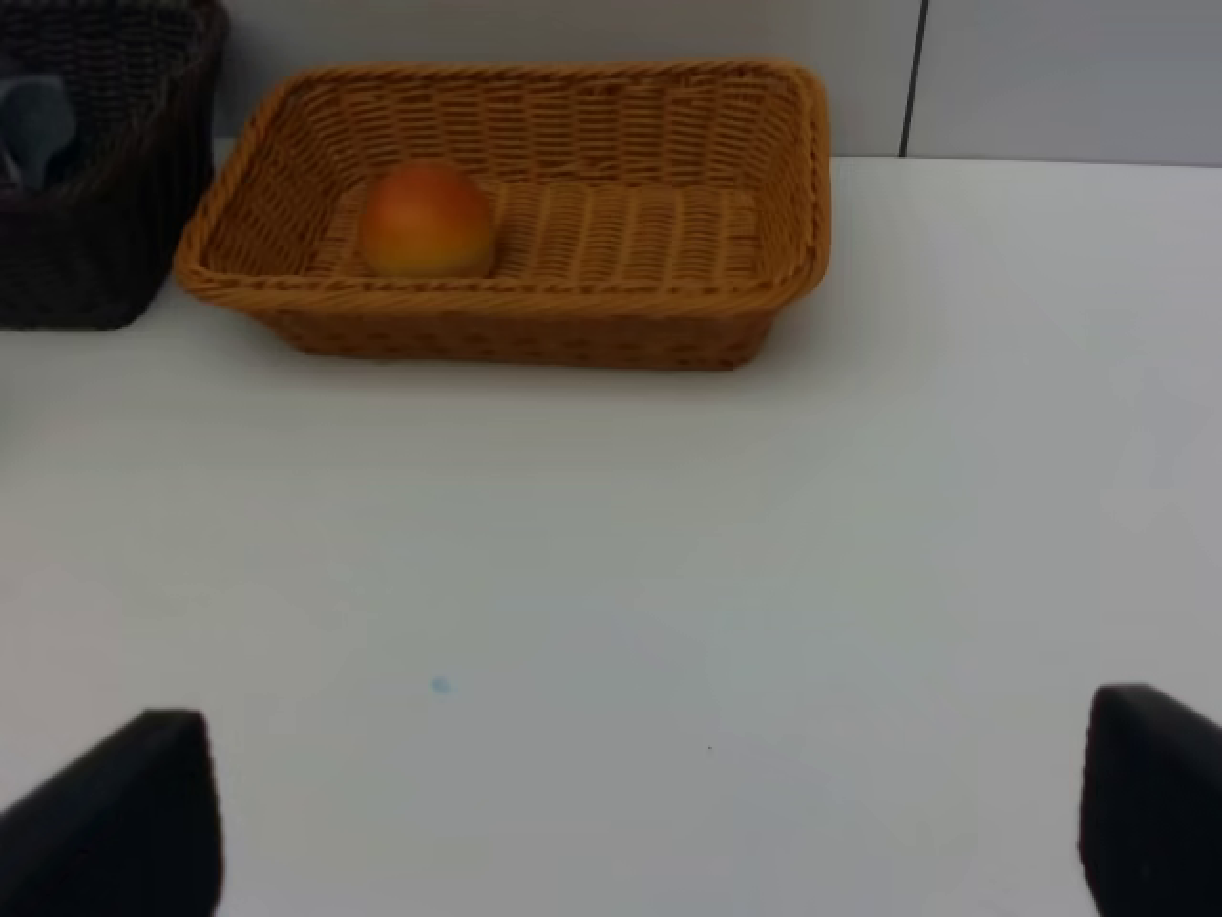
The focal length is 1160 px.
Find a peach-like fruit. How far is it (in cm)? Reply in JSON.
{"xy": [426, 220], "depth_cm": 56.3}
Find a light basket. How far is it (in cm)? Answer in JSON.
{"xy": [556, 329], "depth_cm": 53.7}
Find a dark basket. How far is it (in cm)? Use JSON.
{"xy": [96, 213], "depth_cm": 54.2}
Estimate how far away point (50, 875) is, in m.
0.083
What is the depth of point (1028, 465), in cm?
51.5
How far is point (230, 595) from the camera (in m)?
0.482
